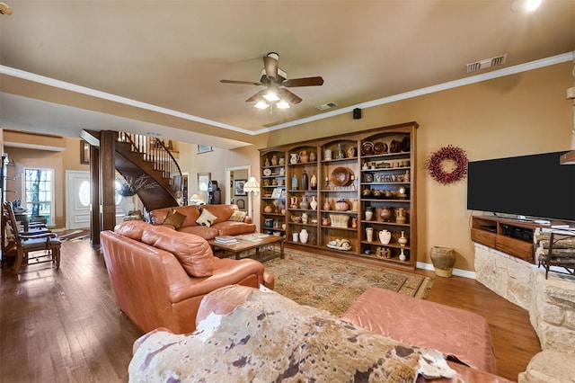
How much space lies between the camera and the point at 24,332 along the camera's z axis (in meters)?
2.17

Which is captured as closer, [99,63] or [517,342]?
[517,342]

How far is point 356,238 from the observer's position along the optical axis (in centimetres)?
462

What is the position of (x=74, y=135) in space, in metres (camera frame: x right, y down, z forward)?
(-4.89, -1.29, 5.36)

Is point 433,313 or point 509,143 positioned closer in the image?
point 433,313

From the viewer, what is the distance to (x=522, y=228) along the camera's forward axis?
2.68 m

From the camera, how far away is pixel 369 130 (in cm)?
420

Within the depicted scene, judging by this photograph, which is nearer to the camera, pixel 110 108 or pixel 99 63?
pixel 99 63

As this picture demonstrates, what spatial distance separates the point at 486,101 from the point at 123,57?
4955 millimetres

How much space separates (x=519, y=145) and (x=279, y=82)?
335cm

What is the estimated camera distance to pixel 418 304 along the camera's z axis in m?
1.70

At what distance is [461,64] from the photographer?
310 cm

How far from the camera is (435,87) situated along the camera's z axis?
3748 mm

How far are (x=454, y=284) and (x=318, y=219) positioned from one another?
2.44 m

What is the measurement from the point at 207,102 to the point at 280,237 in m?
2.90

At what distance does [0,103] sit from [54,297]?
9.83 ft

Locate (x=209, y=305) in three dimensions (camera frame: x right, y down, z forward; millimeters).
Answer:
(-345, 504, 1036)

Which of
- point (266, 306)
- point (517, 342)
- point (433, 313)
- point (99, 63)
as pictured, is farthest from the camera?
point (99, 63)

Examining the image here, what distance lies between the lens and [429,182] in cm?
384

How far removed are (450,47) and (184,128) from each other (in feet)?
15.8

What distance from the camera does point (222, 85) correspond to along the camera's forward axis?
3.72 m

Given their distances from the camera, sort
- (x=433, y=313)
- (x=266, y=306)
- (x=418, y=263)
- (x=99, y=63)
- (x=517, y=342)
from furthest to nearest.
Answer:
(x=418, y=263) → (x=99, y=63) → (x=517, y=342) → (x=433, y=313) → (x=266, y=306)

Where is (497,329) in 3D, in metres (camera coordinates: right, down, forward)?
(1.99, 1.31, 2.22)
